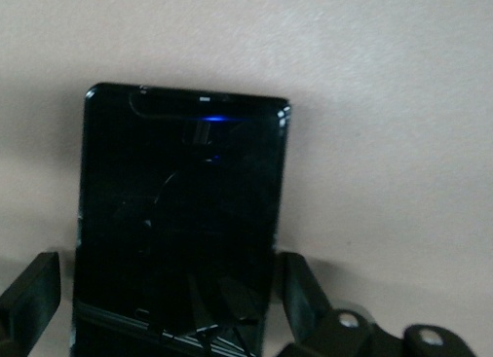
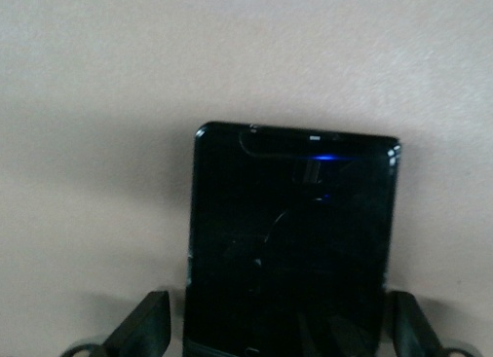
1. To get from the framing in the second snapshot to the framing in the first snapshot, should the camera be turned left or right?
right
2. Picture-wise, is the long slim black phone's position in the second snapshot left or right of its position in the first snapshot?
right
